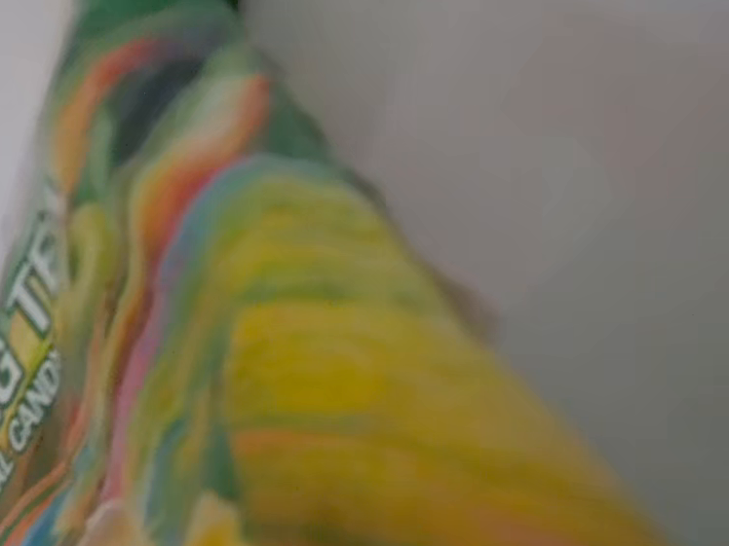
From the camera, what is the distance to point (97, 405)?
0.288 ft

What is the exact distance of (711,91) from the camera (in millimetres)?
85

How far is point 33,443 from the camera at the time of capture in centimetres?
10.0

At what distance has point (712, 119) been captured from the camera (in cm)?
8.5

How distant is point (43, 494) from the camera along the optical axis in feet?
0.308

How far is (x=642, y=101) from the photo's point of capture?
0.287 feet

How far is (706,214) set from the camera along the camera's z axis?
85 millimetres
